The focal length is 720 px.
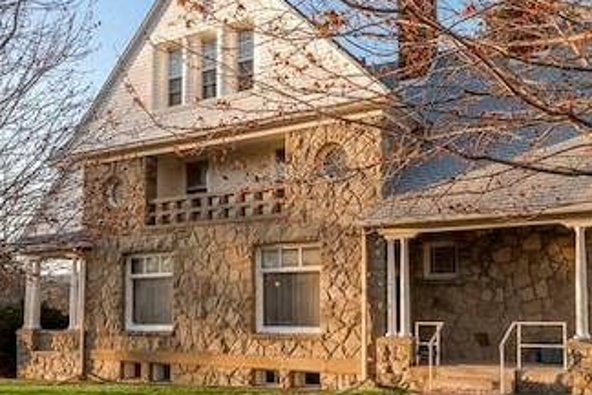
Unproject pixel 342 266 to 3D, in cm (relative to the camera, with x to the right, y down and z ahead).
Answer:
(94, 138, 1442)

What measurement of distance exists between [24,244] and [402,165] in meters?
5.47

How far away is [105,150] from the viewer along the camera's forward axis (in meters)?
15.9

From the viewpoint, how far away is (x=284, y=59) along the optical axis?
559 cm

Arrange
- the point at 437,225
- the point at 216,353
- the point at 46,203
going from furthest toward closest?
the point at 216,353, the point at 437,225, the point at 46,203

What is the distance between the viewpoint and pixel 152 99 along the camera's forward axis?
17.9 m

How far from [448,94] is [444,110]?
5.21ft

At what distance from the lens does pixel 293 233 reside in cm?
1517

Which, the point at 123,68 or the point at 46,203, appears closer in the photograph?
the point at 46,203

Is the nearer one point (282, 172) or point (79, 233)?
point (79, 233)

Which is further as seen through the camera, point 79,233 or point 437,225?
point 437,225

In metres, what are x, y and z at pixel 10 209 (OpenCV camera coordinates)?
(-3.38, 0.15, 8.61)

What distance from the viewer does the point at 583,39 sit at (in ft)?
14.1

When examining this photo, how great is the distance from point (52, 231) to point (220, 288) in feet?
22.8

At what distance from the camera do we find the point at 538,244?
45.8ft

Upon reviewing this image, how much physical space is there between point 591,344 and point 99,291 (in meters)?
11.8

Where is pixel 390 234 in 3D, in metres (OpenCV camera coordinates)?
(1.77, 0.71, 13.55)

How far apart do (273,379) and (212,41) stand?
25.8 ft

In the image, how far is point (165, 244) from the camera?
56.5 ft

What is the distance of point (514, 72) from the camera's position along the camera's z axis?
4835mm

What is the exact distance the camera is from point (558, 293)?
44.9 feet

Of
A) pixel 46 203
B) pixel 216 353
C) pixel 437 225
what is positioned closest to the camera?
pixel 46 203

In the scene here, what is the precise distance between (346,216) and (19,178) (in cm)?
738
